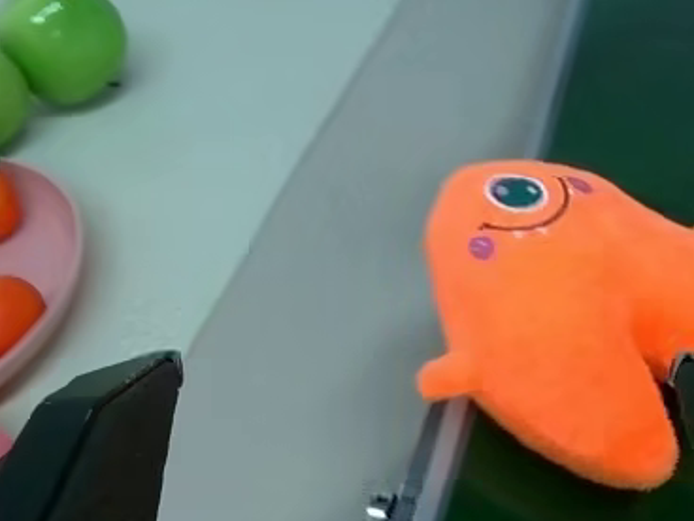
The toy located at (x=589, y=310) and the spot at (x=459, y=425) are 0.047 meters apart.
In camera coordinates, the toy located at (x=589, y=310) has a depth of 0.199 meters.
From the camera's viewpoint, the farther of the spot at (x=370, y=414) and the spot at (x=459, y=425) is the spot at (x=370, y=414).
